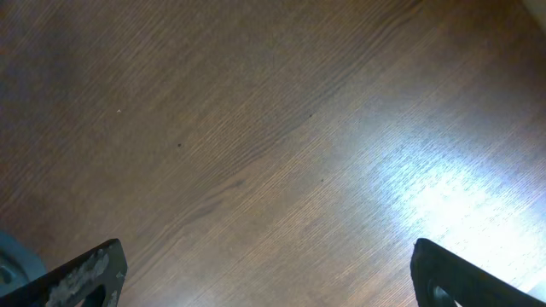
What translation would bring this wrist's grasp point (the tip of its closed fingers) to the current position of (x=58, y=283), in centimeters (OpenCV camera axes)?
(-5.1, -0.3, -2.9)

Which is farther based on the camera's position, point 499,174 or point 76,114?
point 499,174

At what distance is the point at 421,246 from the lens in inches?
3.52

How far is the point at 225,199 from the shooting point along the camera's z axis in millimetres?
342

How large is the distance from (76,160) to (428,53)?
43.1 centimetres

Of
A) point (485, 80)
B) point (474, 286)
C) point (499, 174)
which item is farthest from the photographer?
point (499, 174)

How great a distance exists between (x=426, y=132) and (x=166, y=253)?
358 millimetres

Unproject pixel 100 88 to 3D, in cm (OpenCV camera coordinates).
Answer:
(-19.3, -7.3, 31.1)

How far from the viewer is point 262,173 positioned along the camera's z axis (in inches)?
13.28

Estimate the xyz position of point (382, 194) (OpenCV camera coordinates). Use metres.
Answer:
(0.141, 0.052, 0.348)

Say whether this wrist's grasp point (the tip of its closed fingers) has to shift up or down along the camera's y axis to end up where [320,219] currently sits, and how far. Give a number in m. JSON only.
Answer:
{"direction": "down", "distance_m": 0.050}

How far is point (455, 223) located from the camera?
36.0cm

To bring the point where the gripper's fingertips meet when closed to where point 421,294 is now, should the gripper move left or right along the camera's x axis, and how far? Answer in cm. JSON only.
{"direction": "right", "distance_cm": 4.9}

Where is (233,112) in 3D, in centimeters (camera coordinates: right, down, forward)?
(-4.3, -4.6, 32.2)

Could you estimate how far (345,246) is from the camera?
36.0 centimetres

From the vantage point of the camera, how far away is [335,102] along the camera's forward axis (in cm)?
32.4

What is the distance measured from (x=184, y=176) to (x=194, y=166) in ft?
0.059

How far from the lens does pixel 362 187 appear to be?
0.346m

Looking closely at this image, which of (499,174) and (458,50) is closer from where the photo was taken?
(458,50)

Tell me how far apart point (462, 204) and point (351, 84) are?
8.47 inches

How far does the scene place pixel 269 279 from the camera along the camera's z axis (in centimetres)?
36.5

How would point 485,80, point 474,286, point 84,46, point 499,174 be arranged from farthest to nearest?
point 499,174 → point 485,80 → point 84,46 → point 474,286

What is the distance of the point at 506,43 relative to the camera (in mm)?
318

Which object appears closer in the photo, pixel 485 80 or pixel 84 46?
pixel 84 46

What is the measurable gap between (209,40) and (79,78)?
0.152 meters

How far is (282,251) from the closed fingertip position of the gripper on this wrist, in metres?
0.279

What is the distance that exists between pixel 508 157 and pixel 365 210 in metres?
0.191
